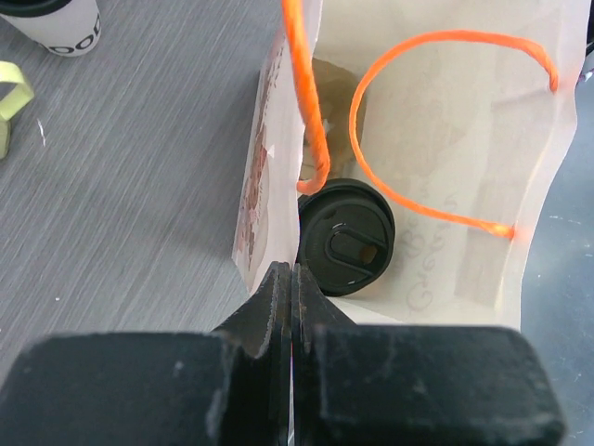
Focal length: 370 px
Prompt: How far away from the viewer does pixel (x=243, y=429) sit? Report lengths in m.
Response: 0.045 m.

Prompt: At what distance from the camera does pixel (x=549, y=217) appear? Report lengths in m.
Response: 0.503 m.

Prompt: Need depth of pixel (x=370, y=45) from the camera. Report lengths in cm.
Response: 32.0 cm.

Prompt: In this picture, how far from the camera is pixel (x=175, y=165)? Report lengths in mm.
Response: 375 mm.

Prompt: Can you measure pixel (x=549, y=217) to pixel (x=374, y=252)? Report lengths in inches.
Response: 15.1 in.

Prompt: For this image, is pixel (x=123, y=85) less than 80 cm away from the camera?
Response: Yes.

